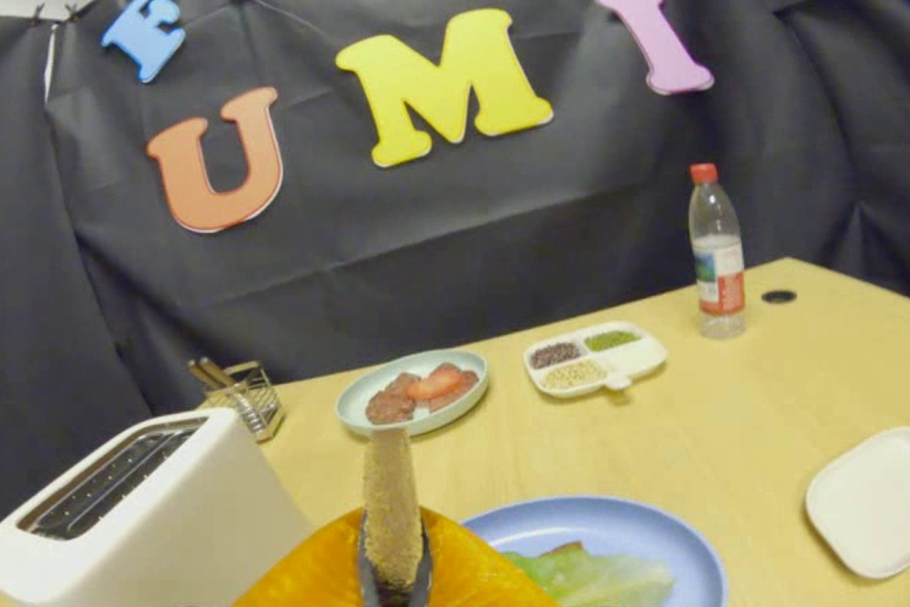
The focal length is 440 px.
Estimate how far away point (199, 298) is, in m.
0.893
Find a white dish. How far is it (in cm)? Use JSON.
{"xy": [415, 365], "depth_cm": 64.0}
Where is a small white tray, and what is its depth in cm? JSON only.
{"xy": [635, 358], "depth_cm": 47.1}
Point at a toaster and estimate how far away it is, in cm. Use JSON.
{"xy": [165, 522], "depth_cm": 15.9}
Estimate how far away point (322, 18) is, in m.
0.723
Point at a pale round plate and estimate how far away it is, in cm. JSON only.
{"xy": [616, 526], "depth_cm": 23.3}
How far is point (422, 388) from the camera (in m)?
0.546
